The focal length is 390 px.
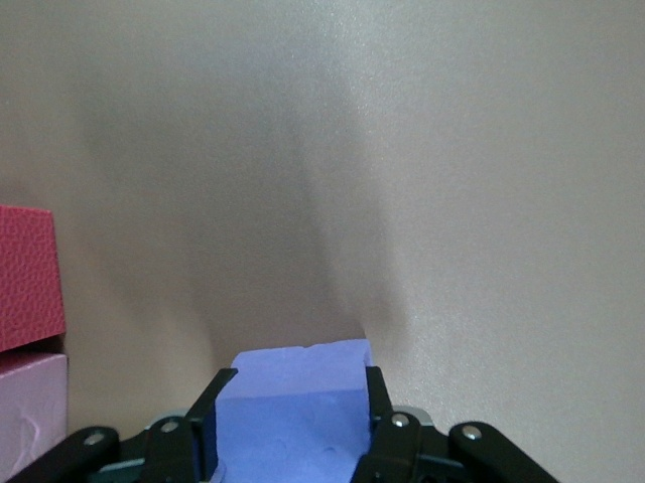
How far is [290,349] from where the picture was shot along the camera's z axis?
6.82 inches

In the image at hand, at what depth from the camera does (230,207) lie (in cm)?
18.5

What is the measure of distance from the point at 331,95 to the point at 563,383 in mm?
172

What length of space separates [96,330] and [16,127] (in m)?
0.108

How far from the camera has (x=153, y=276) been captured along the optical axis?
18.6cm

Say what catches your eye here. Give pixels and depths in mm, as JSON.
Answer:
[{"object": "purple block", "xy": [291, 403], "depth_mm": 121}]

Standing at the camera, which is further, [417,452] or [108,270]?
[108,270]

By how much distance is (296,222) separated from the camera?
183mm

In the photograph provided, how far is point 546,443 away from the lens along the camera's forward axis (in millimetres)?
176

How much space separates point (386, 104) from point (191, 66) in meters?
0.095

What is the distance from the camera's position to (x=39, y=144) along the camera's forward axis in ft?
0.623

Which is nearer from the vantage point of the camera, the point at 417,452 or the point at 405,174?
the point at 417,452

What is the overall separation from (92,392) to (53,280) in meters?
0.057

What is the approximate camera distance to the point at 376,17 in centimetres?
18.4

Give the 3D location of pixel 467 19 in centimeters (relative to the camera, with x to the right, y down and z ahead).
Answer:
(6.7, -10.5, 18.1)

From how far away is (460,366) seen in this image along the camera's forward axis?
0.179 m

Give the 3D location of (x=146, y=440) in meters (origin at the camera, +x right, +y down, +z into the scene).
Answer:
(-0.050, 0.055, 0.108)

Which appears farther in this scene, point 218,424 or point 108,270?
point 108,270
